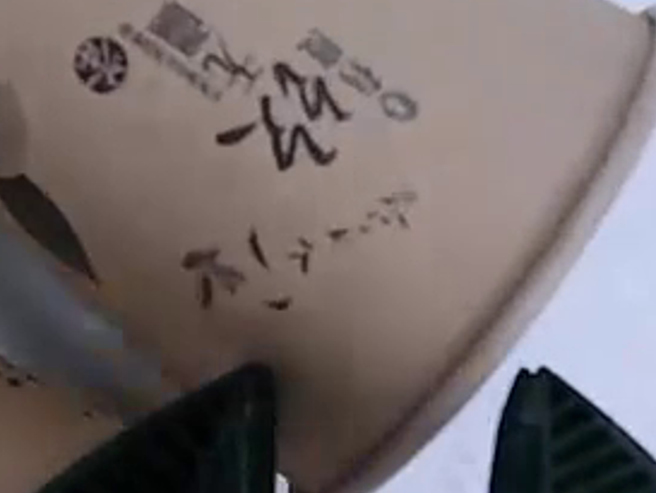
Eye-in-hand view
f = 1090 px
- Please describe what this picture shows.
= A close view of a large tan, rounded object with dark printed markings and a rim along its right side, with two dark gripper fingers at the bottom and a pale background.
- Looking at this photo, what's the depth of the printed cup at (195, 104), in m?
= 0.116
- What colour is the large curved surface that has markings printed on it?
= Tan or beige
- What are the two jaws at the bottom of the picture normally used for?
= They are used for gripping and holding objects.
